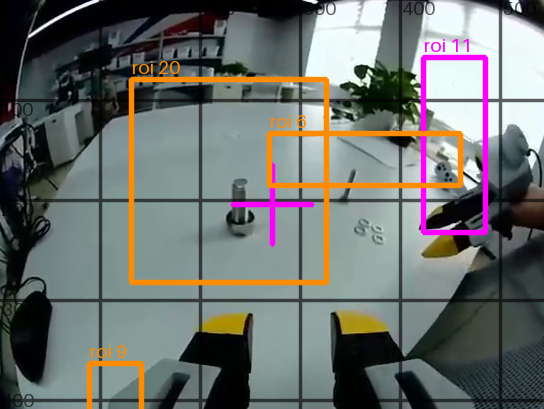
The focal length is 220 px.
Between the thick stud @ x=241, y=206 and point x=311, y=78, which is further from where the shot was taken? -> point x=311, y=78
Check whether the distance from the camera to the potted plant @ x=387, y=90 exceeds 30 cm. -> yes
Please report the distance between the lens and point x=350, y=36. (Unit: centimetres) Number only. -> 275
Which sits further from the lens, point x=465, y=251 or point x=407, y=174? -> point x=407, y=174
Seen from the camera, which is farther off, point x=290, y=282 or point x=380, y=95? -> point x=380, y=95
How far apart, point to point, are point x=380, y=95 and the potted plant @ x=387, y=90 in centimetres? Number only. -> 4
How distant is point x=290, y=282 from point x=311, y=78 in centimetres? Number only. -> 437
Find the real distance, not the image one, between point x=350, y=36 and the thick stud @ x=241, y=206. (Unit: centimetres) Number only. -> 409
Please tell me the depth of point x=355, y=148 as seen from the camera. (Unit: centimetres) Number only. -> 63
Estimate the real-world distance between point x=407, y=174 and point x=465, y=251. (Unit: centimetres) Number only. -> 31
